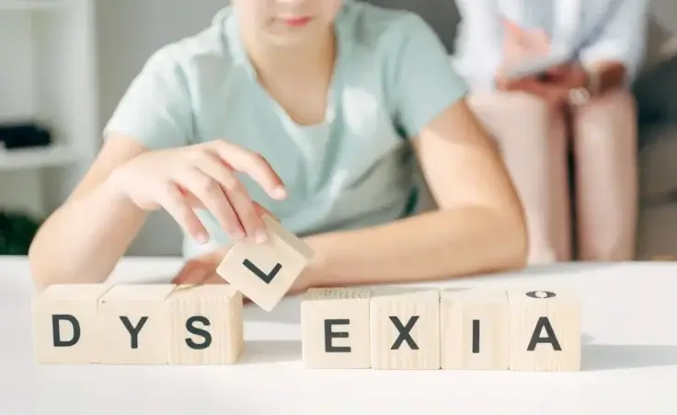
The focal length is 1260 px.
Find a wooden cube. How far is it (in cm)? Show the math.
Location: (266, 265)
Edge pixels: (234, 285), (302, 241)
Span in the image = √((302 − 234)² + (285 − 241)²) = 81 px
Real span ≈ 5.5 cm
Distance from the camera = focal length × real span ÷ span in the image = 1260 × 5.5 ÷ 81 = 85.6 cm
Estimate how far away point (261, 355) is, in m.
0.870
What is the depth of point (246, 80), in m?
1.151
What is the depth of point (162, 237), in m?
1.176
